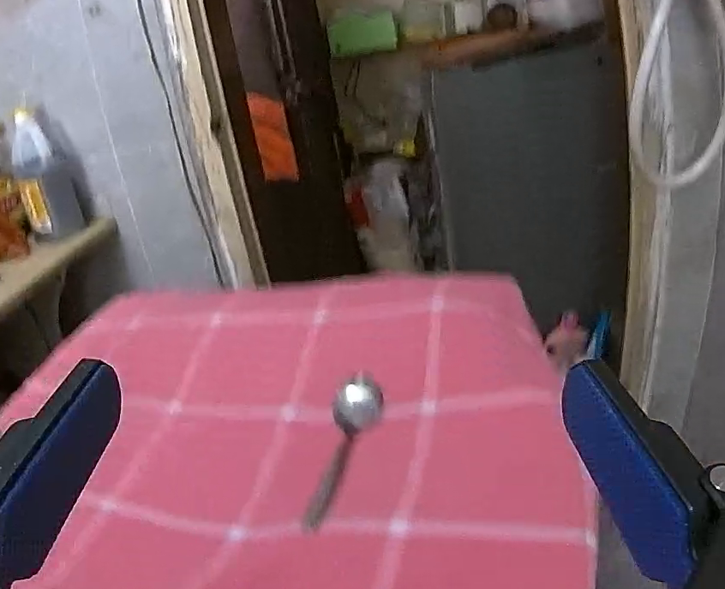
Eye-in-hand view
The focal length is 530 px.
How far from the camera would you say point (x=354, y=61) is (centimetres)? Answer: ~192.7 cm
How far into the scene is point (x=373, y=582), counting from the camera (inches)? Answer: ~9.3 in
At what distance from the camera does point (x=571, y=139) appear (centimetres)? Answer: ~106.4 cm
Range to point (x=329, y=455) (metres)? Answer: ~0.339 m
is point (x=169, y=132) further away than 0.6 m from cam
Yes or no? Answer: Yes
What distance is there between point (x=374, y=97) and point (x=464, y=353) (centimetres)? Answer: ~181.3 cm
